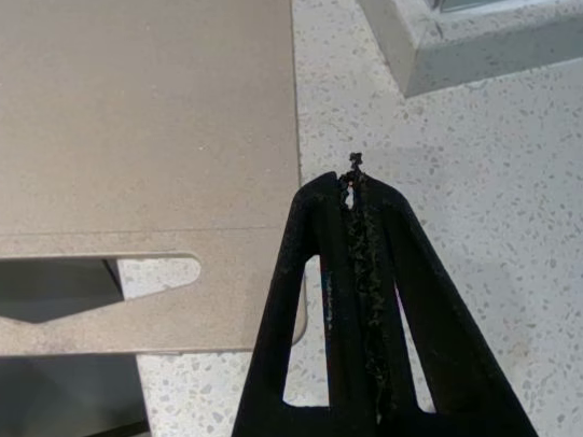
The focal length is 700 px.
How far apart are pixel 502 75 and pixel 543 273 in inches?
4.74

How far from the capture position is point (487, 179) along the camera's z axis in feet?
1.192

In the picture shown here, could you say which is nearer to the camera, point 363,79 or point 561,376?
point 561,376

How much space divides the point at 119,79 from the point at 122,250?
0.344 feet

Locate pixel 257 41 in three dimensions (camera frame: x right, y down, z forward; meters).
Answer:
(-0.021, -0.100, 0.397)

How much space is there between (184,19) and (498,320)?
23.9 cm

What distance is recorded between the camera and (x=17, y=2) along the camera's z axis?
40.6cm

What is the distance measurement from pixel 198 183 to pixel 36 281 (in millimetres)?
91

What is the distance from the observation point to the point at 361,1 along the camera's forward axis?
41.1 cm

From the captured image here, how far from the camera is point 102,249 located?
13.04 inches

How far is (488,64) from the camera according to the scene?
38.2 cm

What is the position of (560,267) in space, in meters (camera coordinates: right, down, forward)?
(0.130, 0.024, 0.342)

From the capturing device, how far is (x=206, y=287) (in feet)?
1.042

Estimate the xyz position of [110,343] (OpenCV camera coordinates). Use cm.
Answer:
(-7.9, 5.4, 30.2)

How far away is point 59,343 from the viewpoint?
302 mm

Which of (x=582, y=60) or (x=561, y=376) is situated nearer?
(x=561, y=376)

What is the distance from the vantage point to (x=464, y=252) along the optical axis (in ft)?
1.125

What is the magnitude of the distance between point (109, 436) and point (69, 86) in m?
0.769

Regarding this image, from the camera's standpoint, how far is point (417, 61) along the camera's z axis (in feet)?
1.185

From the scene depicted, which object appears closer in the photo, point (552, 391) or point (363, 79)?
point (552, 391)

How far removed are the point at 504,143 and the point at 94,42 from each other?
0.764 ft
